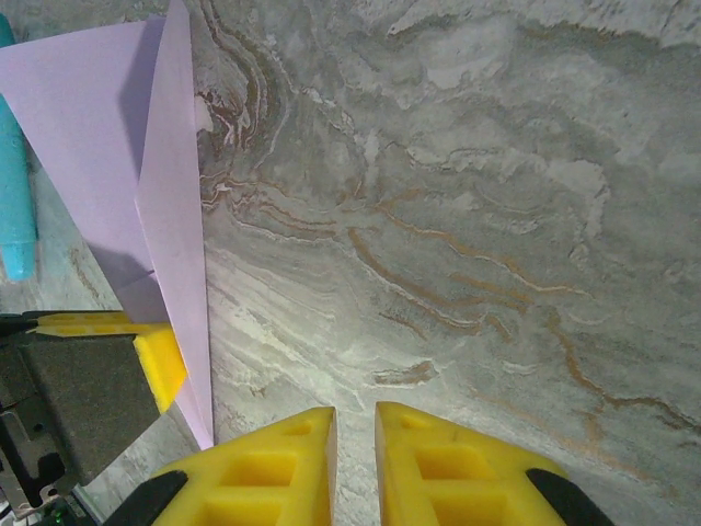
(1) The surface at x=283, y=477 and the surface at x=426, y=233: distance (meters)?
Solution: 0.076
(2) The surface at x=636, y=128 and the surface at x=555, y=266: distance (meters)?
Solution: 0.033
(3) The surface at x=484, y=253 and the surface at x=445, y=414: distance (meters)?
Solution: 0.049
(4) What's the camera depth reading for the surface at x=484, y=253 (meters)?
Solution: 0.112
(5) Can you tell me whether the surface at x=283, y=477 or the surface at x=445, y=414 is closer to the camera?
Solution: surface at x=283, y=477
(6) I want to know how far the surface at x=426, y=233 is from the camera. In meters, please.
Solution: 0.123
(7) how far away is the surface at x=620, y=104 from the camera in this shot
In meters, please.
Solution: 0.089
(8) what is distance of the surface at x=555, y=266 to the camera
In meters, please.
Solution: 0.101
